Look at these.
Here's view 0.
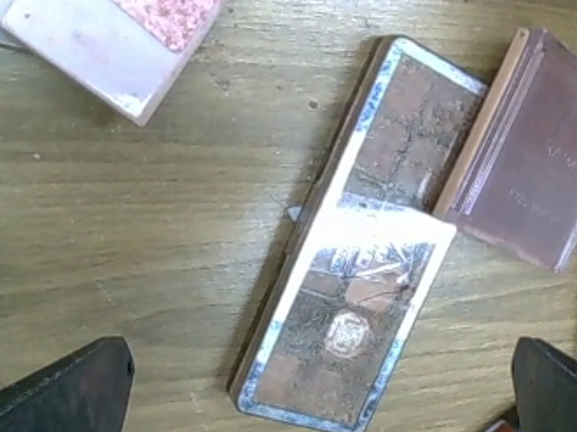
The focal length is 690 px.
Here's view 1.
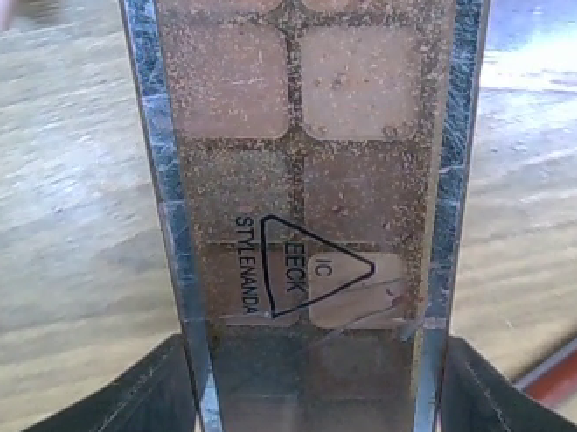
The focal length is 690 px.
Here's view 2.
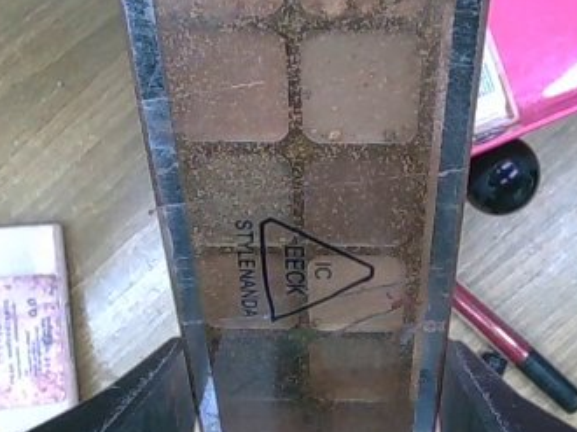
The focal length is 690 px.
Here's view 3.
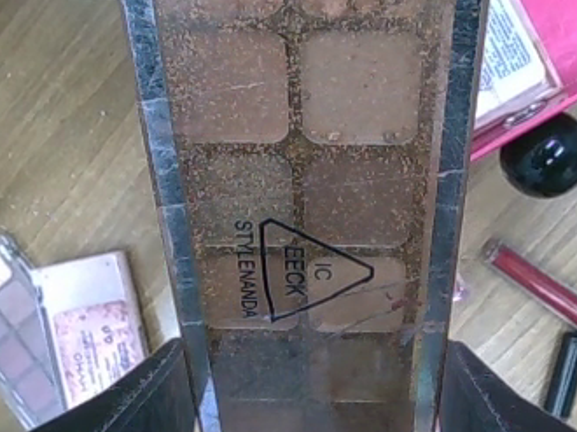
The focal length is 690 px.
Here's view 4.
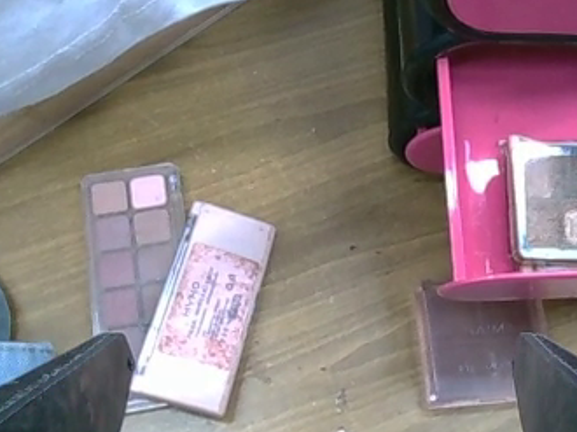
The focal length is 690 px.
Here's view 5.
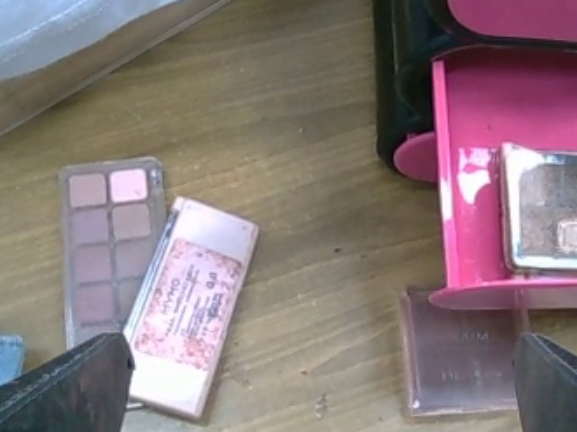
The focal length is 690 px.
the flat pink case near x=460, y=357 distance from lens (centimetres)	33.3
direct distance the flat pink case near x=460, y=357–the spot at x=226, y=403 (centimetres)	11.8
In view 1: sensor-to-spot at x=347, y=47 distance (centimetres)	9.8
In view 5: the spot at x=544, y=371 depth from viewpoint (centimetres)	12.3
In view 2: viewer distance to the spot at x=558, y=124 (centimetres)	33.6
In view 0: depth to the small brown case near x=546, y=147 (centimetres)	22.8
